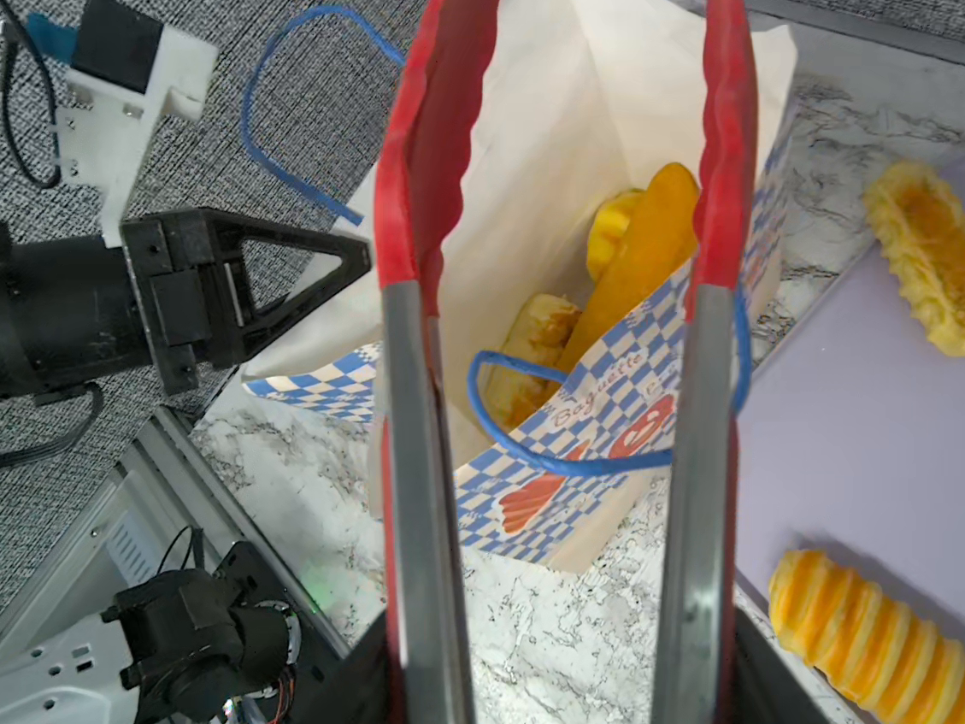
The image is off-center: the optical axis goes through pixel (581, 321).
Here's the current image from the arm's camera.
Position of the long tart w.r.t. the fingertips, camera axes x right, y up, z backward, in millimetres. 273, 86, -321
